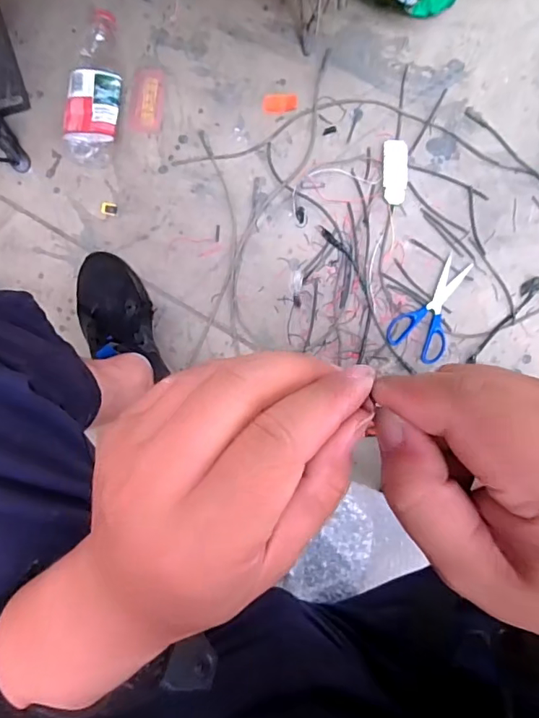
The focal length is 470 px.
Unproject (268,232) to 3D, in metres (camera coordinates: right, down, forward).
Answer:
(-0.002, -0.192, 0.718)

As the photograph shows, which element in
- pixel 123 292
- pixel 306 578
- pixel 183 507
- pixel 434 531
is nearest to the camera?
pixel 183 507

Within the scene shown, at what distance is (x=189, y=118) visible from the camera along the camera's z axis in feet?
2.33

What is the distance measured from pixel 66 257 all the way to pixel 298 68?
44.9cm

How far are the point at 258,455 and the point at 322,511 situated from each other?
4.1cm

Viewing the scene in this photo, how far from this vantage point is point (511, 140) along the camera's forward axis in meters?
0.70

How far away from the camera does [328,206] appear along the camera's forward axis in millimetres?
712

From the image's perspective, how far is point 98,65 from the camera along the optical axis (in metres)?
0.70

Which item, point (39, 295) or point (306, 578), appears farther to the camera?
point (39, 295)

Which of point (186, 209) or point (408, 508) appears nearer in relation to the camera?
point (408, 508)

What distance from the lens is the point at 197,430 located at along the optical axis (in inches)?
5.45

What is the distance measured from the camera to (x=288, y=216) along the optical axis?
0.72m

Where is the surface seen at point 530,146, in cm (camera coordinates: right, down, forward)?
(38.9, -31.7, 70.5)

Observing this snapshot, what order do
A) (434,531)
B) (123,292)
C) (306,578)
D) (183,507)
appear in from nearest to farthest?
(183,507) → (434,531) → (306,578) → (123,292)

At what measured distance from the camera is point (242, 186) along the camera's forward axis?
0.71 m

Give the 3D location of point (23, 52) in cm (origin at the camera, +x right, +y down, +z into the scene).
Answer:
(-36.8, -45.9, 70.8)

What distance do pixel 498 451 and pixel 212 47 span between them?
2.526 feet

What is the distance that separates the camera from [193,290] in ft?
2.37

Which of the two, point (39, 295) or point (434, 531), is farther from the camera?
point (39, 295)

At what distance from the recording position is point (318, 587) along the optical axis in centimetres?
48.3

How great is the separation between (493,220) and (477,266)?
0.243ft

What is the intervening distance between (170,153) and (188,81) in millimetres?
110

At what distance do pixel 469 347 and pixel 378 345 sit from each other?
13.6 centimetres
